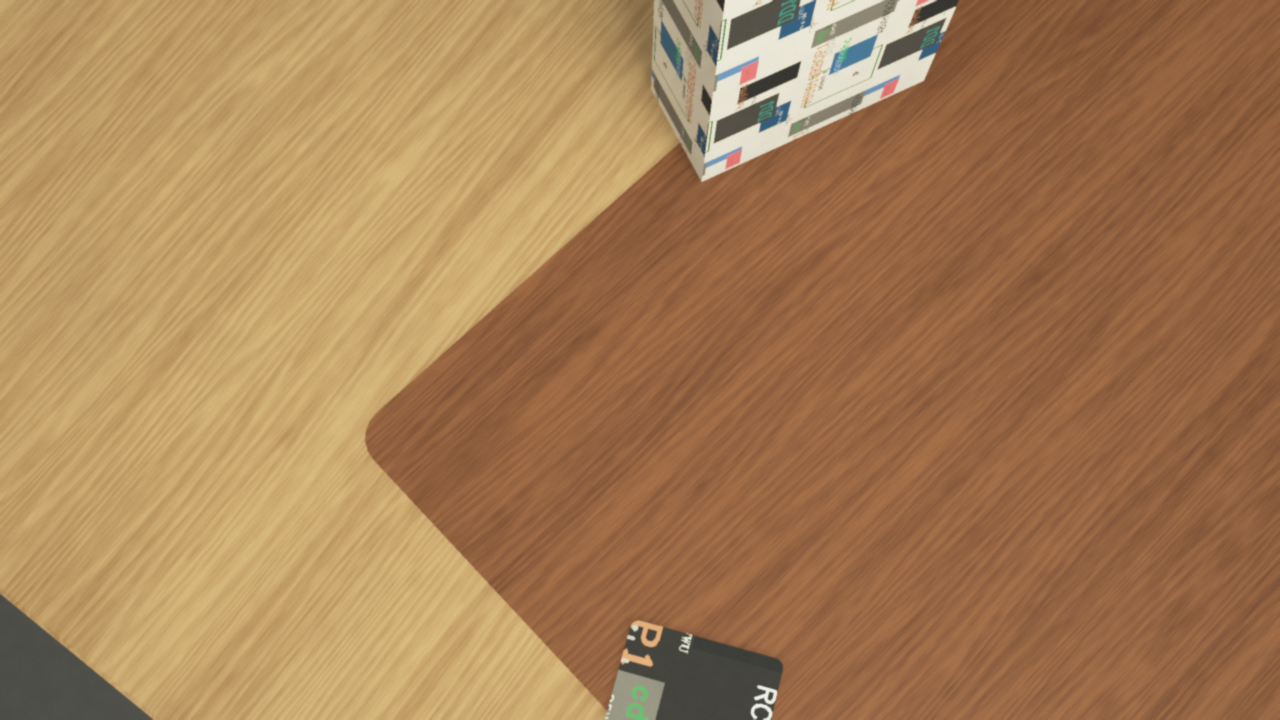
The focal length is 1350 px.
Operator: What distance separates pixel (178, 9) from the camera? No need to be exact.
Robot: 53 centimeters
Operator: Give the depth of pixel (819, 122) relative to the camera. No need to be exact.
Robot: 51 centimeters
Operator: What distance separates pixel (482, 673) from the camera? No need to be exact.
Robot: 46 centimeters
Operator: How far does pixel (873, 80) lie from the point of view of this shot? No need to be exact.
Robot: 50 centimeters
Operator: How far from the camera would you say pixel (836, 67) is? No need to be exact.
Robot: 47 centimeters
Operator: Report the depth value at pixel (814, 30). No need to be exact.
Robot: 43 centimeters
